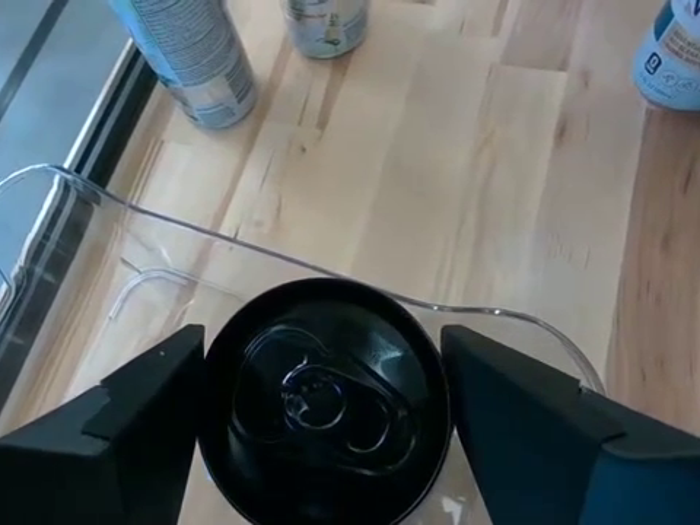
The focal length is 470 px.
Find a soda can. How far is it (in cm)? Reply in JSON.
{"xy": [325, 22], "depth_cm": 29.4}
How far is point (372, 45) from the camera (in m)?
0.320
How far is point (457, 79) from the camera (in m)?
0.298
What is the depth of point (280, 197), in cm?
29.7
